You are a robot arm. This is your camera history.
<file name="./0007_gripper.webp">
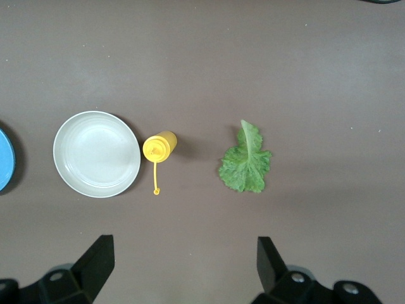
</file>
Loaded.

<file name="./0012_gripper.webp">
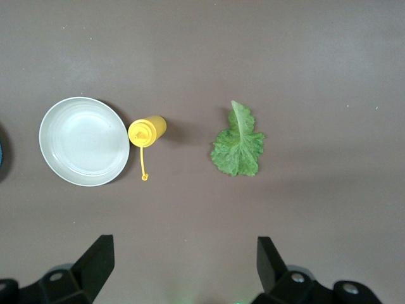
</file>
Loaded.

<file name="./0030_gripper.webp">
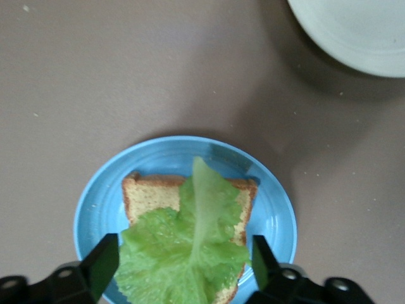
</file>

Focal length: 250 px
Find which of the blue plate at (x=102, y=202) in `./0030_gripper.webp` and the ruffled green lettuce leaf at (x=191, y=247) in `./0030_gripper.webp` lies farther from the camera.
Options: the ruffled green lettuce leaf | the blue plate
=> the blue plate
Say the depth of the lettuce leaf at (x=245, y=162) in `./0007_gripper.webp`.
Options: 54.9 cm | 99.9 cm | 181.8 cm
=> 54.9 cm
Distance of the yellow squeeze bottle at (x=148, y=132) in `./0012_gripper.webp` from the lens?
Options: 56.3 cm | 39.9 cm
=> 39.9 cm
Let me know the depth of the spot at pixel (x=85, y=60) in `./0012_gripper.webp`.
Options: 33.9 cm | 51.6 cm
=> 51.6 cm
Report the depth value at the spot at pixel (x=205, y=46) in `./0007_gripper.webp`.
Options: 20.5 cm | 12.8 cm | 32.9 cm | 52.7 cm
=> 52.7 cm
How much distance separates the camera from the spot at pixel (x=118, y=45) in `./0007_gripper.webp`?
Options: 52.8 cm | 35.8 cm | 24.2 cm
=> 52.8 cm
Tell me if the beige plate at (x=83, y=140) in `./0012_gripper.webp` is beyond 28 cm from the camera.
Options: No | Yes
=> Yes
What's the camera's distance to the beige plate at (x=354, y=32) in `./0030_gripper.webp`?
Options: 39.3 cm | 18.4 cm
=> 18.4 cm
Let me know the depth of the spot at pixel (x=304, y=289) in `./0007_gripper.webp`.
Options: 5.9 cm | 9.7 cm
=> 9.7 cm
